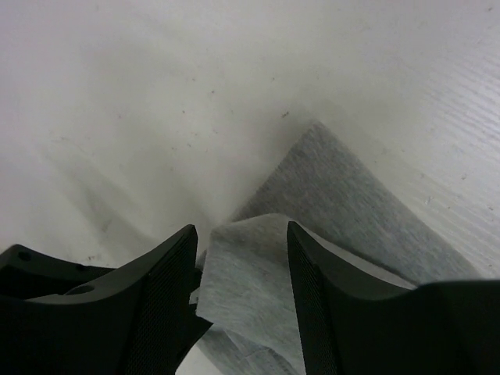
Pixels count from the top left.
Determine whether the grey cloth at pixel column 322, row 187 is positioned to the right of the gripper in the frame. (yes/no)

yes

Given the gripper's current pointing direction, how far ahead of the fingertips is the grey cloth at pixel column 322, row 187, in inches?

1.5 in

